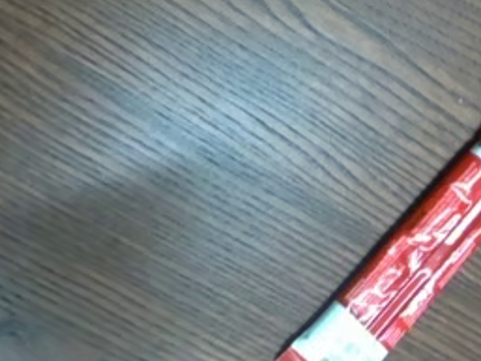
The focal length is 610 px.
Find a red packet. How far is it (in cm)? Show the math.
Location: (332, 358)
Edge pixels: (402, 224), (456, 271)
Size in the image = sqrt((456 - 402)^2 + (271 - 224)^2) = 72 px
Physical size ≈ 2.8 cm
Distance from the camera = focal length * physical size / size in the image = 610 * 2.8 / 72 = 23.7 cm
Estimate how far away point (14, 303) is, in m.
0.21
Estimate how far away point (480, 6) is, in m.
0.26
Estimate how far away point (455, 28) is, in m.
0.26
